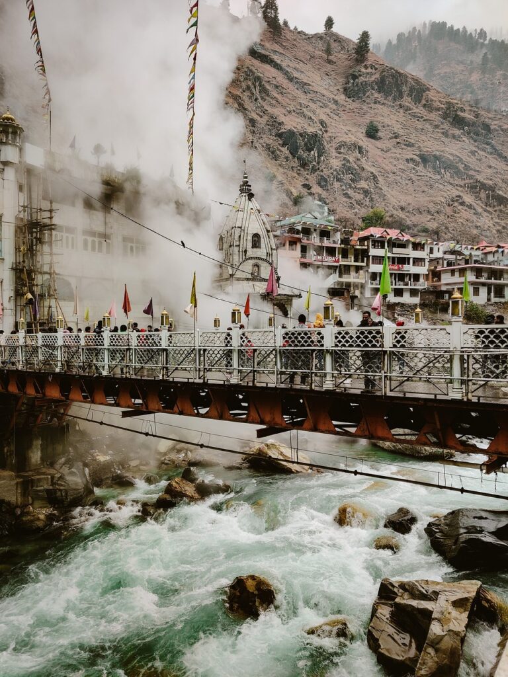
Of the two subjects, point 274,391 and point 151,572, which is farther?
point 151,572

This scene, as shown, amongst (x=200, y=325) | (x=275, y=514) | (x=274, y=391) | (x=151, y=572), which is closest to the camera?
(x=274, y=391)

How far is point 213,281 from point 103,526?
36.4m

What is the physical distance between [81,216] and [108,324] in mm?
26062

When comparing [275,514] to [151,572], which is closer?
[151,572]

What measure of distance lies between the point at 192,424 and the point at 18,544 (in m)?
16.5

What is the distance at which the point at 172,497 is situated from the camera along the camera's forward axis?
2106 centimetres

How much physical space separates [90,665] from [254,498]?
10620mm

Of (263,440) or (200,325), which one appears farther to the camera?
(200,325)

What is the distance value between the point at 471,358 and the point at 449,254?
7538 cm

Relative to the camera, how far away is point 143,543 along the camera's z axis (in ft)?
58.2

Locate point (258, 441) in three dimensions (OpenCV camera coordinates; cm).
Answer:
(33, 680, 2806)

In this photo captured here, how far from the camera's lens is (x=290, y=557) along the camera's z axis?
53.0ft

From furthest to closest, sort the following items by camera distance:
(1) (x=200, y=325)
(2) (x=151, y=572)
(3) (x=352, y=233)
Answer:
(3) (x=352, y=233)
(1) (x=200, y=325)
(2) (x=151, y=572)

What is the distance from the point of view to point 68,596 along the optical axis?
1457cm

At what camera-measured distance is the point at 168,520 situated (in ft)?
63.8

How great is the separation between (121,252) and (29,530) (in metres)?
29.6

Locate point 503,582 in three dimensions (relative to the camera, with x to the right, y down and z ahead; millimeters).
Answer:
(7970, 7801, 13641)

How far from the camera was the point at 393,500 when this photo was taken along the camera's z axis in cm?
2002

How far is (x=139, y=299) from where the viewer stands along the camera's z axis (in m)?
44.6

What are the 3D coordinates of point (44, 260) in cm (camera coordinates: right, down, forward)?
(-1754, -657, 3581)

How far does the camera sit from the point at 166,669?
11281mm

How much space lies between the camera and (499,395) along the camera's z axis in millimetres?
9164
